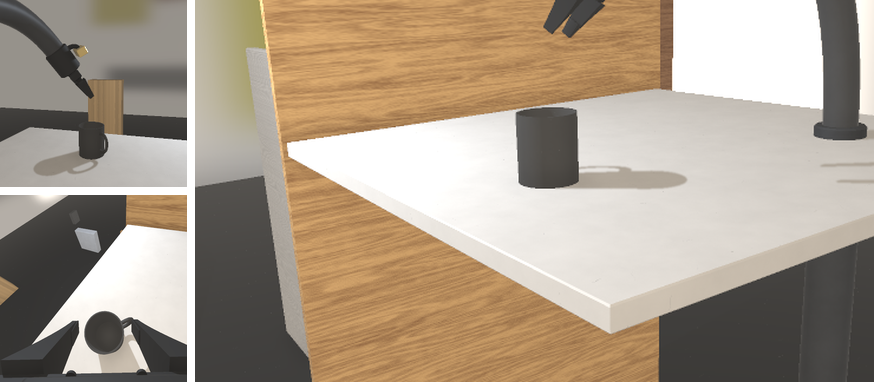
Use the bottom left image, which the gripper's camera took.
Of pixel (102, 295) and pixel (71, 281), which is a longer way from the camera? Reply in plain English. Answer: Pixel (71, 281) is more distant.
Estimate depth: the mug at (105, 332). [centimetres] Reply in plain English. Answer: 31.5cm, roughly.
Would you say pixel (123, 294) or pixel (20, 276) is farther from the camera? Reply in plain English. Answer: Looks like pixel (20, 276).
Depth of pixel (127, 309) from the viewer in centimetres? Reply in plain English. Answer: That's 33.7cm.
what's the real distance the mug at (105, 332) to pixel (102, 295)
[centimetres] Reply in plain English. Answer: Estimated: 13.6cm.
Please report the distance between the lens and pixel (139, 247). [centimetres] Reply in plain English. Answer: 48.1cm from the camera.
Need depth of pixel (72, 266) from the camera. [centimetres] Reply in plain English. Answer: It's roughly 196.5cm from the lens.
